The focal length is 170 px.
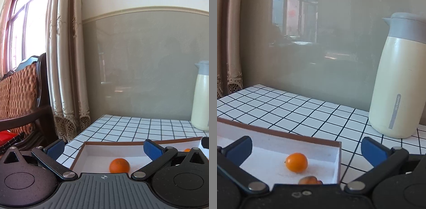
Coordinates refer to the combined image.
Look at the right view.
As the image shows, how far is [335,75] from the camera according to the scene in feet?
1.683

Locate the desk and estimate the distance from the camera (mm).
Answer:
[302,111], 452 mm

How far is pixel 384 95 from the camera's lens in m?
0.348

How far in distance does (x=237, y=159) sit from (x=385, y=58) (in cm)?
33.6

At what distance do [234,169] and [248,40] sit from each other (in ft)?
2.186

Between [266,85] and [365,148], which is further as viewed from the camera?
[266,85]

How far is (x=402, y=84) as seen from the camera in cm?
31.4

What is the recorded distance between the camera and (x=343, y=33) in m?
0.462

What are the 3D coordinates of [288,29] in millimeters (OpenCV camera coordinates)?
(-109, -254, 526)

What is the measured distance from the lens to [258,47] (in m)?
0.599

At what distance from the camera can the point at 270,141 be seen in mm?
277

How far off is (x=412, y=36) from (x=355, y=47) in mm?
198

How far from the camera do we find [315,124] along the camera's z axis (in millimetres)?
398

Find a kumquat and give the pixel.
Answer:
[296,162]

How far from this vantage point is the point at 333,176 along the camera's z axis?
24.8 cm

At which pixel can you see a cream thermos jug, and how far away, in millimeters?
(401,80), 313 millimeters

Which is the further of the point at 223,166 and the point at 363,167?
the point at 363,167

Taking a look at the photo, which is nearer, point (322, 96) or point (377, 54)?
point (377, 54)

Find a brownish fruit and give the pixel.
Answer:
(309,181)

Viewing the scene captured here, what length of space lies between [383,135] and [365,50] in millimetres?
237

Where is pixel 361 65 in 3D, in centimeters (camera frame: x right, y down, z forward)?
(11.8, -11.2, 47.1)
